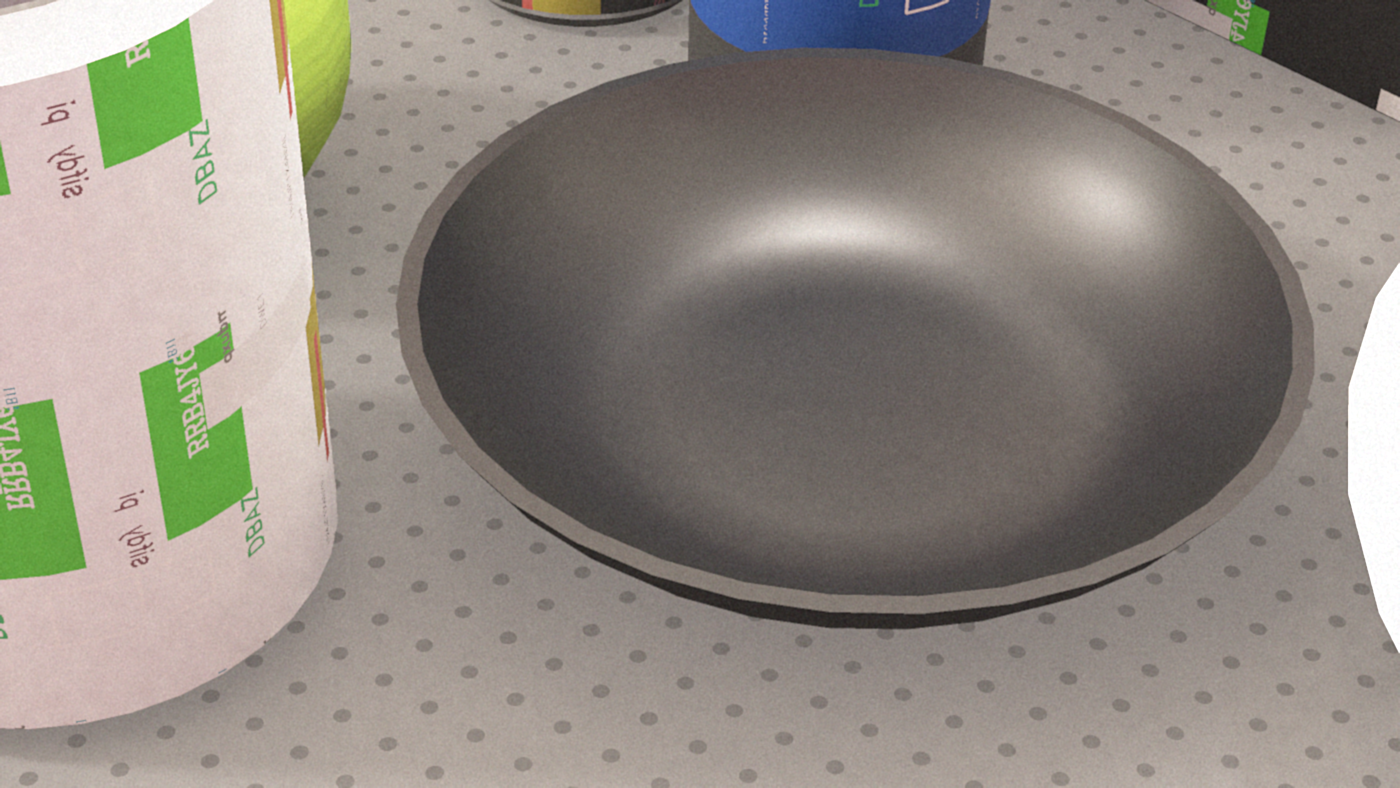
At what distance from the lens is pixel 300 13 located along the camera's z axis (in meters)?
0.363

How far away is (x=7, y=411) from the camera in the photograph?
10.60 inches

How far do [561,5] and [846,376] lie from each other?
0.370ft

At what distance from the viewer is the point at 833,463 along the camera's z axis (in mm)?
347

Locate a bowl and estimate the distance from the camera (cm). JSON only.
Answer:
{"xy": [855, 335], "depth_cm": 37.0}

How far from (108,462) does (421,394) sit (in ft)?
0.178

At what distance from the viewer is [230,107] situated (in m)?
0.267

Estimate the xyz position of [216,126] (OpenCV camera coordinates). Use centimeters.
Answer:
(-5.4, -3.0, 26.6)

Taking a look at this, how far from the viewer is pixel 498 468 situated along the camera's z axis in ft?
1.021

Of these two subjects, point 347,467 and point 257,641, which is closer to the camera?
point 257,641

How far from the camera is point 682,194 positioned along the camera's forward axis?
0.384m

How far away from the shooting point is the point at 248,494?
29.8 cm

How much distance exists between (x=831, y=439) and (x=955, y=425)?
0.74 inches

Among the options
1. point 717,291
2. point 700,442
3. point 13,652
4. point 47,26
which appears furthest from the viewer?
point 717,291

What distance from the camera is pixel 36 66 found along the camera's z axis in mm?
245

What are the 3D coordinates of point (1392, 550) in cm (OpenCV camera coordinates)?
(9.0, 2.0, 31.1)

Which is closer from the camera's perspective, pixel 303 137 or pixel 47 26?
pixel 47 26
